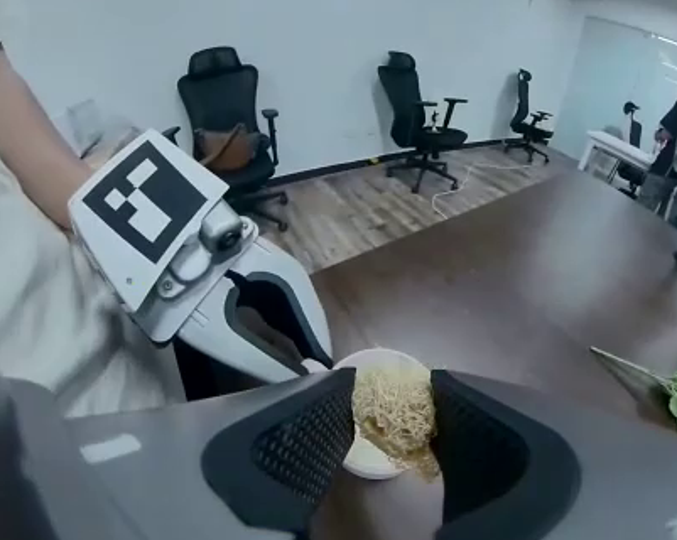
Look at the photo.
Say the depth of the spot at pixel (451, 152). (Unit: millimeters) 2615mm
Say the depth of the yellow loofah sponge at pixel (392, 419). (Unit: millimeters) 94mm
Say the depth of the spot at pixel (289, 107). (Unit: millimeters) 1755mm
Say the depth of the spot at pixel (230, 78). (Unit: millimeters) 1335mm
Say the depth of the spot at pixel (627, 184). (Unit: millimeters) 1845mm
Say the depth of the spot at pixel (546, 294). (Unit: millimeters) 296mm
